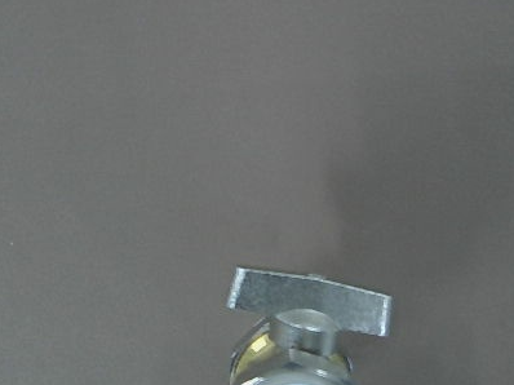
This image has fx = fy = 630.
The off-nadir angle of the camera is 6°.
